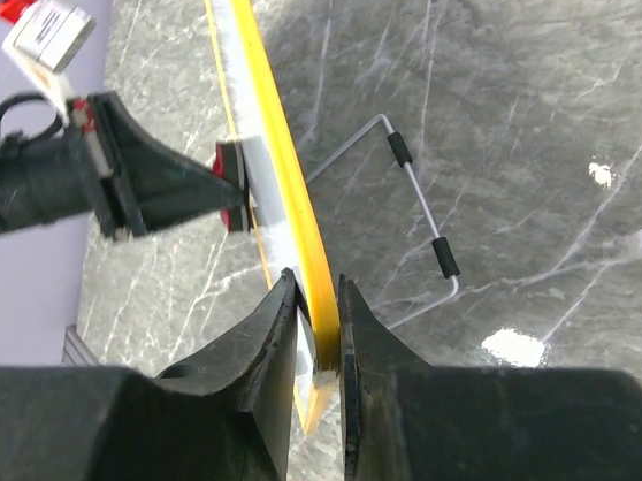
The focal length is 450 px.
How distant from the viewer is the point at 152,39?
0.591m

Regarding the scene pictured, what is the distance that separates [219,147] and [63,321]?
0.655m

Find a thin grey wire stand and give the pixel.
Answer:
(419, 199)

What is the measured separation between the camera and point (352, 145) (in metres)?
0.368

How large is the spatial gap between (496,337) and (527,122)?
13.9 centimetres

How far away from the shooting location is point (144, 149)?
1.039ft

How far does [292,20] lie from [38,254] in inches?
23.60

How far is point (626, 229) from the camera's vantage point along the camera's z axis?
0.787 feet

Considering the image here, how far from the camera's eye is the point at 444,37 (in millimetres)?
309

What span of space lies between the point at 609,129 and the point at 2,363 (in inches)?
36.41

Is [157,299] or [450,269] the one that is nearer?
[450,269]

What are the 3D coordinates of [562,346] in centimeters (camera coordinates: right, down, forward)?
(14.4, 6.4, 26.5)

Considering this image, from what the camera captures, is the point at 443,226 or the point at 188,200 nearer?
the point at 443,226

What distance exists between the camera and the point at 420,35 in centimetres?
32.2

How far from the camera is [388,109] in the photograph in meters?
0.344

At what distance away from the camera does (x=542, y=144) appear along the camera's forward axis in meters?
0.268

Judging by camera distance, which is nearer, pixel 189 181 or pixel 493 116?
pixel 493 116

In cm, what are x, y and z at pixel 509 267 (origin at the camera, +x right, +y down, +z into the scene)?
(12.0, 1.7, 28.5)
